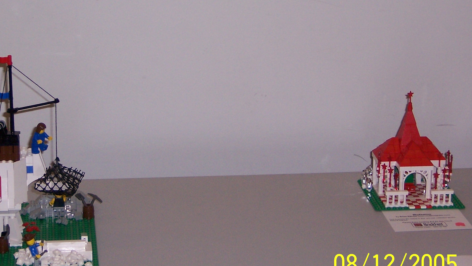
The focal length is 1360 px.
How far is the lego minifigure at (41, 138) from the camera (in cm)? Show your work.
Endpoints: (44, 123), (32, 153)
Actual size ≈ 4.1 cm
Apparent size = √((44 − 32)² + (153 − 123)²) = 32 px
Distance from the camera = focal length × actual size ÷ apparent size = 1360 × 4.1 ÷ 32 = 174.2 cm
